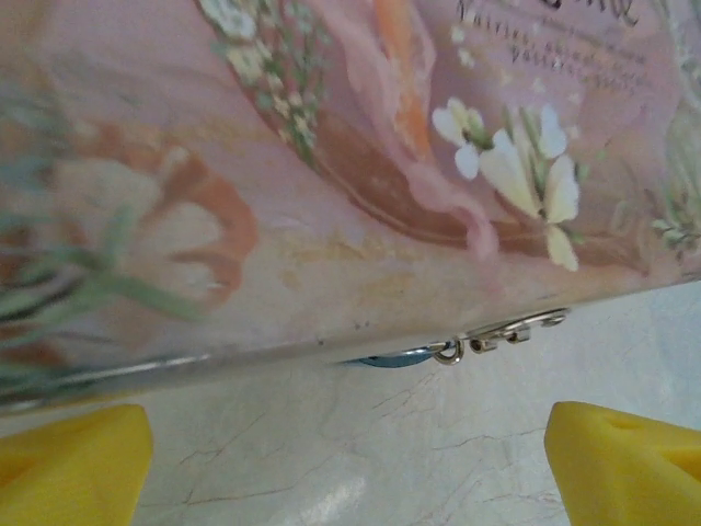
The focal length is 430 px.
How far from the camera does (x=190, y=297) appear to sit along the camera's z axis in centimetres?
3.9

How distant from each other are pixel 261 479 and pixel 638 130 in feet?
0.439

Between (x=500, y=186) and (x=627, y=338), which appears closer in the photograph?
(x=500, y=186)

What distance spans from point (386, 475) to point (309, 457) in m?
0.031

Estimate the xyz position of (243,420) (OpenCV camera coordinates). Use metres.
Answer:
(-0.029, 0.045, 0.124)

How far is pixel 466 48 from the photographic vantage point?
2.78 inches

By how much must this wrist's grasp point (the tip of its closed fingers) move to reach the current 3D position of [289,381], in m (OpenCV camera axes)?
(-0.018, 0.001, 0.040)

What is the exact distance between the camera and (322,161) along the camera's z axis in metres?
0.050

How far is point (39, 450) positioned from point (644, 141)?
139 millimetres

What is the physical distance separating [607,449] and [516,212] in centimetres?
4.4

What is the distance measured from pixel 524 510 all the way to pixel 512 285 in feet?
0.516

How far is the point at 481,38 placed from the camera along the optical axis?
0.073 metres

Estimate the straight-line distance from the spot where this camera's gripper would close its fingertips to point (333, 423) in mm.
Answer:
49

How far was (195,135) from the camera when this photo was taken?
0.042 m

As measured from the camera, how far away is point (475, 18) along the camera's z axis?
7.4 centimetres

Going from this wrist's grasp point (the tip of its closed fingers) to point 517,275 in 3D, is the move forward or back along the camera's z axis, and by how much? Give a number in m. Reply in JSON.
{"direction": "back", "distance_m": 0.026}

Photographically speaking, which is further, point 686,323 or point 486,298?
point 686,323

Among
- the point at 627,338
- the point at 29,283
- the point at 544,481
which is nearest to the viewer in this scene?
the point at 29,283

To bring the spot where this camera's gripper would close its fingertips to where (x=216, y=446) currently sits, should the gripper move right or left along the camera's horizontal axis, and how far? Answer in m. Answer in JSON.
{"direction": "left", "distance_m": 0.036}

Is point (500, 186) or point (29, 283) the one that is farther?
point (500, 186)

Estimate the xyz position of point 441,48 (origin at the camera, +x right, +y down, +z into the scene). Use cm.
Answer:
(1.5, -3.4, 6.7)

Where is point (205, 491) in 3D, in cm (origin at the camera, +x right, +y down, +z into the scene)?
(-3.7, 6.1, 11.5)

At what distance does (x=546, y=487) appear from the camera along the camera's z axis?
0.614 feet

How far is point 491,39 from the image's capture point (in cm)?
7.5

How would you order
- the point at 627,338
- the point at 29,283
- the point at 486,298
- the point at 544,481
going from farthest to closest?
the point at 627,338
the point at 544,481
the point at 486,298
the point at 29,283

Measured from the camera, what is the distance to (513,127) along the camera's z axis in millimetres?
73
